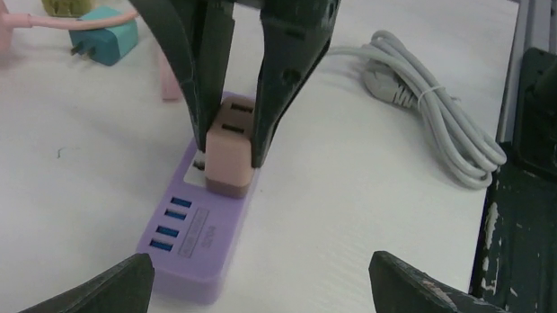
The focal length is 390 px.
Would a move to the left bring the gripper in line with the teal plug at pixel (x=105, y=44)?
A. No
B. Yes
B.
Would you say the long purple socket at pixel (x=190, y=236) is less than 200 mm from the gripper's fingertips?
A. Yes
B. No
A.
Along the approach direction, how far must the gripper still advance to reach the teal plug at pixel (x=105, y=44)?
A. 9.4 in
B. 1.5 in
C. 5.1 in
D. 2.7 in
A.
